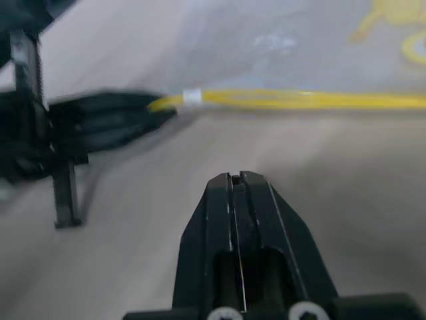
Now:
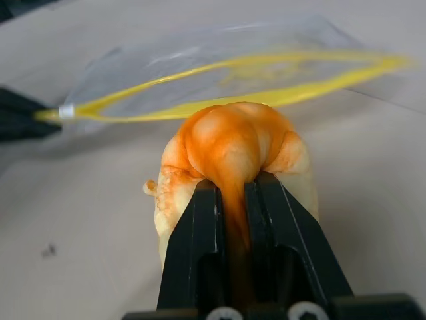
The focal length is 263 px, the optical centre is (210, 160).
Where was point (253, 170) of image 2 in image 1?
moved
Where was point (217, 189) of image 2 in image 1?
on the gripper
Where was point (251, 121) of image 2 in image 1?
out of view
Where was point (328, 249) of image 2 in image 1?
on the gripper
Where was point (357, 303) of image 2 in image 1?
on the gripper
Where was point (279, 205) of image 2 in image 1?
on the gripper
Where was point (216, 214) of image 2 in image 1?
on the gripper
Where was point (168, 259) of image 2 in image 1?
on the gripper
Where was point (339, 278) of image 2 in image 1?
on the gripper
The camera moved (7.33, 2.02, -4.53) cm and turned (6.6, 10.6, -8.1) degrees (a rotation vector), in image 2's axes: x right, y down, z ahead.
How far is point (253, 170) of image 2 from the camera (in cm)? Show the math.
In image 1: it moved, so can't triangulate
Depth by eye ≈ 8.4 cm
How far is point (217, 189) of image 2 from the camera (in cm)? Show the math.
In image 1: it moves with the camera, so can't triangulate
Depth by eye ≈ 8.2 cm
